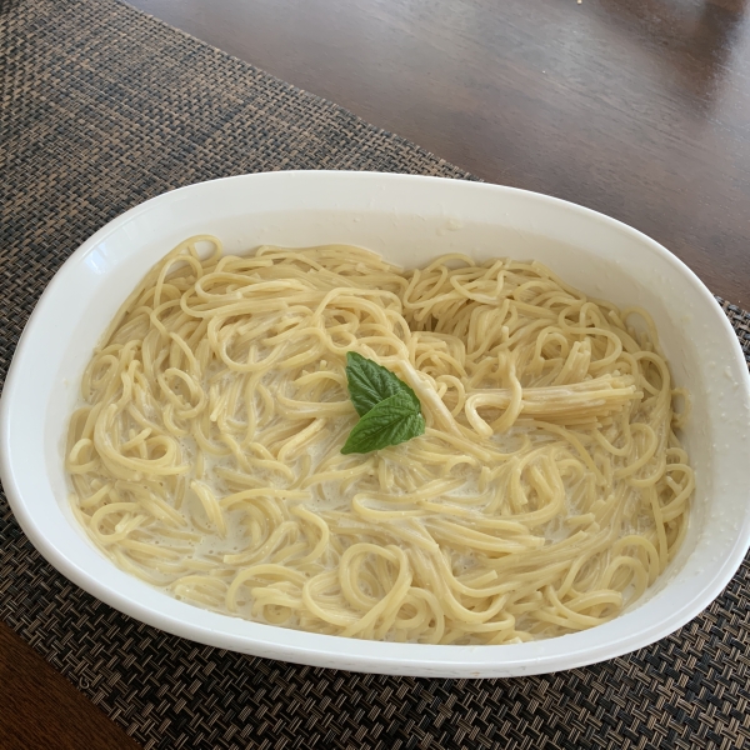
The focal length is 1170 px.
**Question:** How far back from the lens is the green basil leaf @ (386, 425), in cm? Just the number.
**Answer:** 47.4

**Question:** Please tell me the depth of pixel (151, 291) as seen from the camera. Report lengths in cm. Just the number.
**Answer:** 51.7

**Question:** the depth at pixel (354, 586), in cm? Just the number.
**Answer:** 45.2

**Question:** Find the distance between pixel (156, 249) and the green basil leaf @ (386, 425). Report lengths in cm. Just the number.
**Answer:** 13.2

